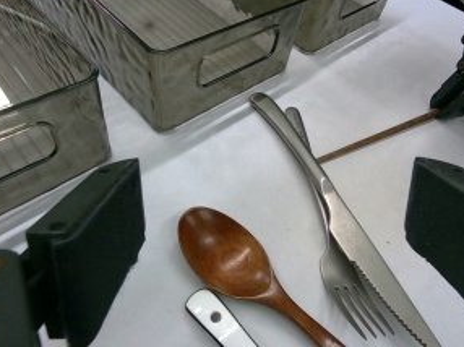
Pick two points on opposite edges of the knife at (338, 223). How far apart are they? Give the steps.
True size ≈ 1.8 cm
Edges: (331, 229), (353, 214)
Size in pixels = √((353 − 331)² + (229 − 214)²) = 27 px
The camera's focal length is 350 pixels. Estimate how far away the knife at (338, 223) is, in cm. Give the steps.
Distance from the camera = focal length × true size / size in pixels = 350 × 1.8 / 27 = 23.3 cm
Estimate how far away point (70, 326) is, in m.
0.067
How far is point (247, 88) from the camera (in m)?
0.316
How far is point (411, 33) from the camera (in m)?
0.433
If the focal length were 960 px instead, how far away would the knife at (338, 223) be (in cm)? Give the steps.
Distance from the camera = focal length × true size / size in pixels = 960 × 1.8 / 27 = 64.0 cm
